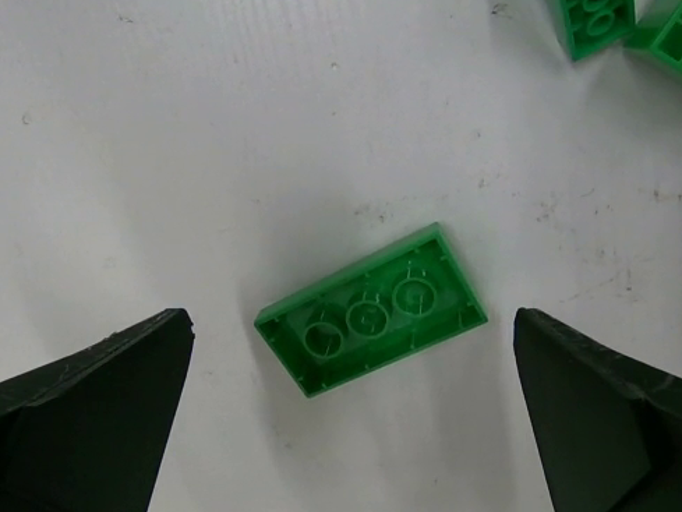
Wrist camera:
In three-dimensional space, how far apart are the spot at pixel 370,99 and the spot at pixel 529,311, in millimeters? 72
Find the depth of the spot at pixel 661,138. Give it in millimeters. 140
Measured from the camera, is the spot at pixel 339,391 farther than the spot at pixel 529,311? Yes
